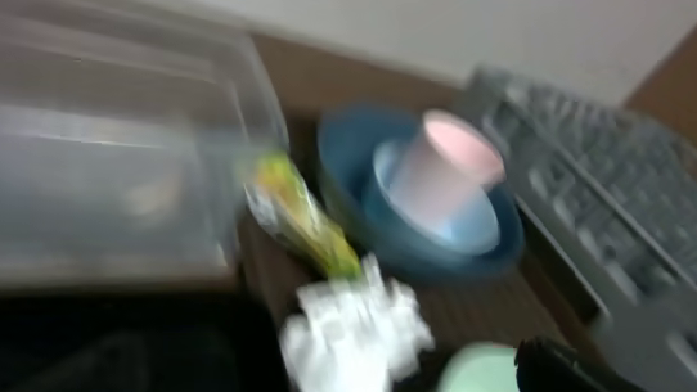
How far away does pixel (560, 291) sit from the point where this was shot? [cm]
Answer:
~40.2cm
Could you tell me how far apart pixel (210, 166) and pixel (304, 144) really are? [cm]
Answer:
~21.0cm
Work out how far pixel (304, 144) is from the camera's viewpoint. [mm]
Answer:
~419mm
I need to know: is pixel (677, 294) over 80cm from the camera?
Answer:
no
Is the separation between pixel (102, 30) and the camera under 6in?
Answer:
no
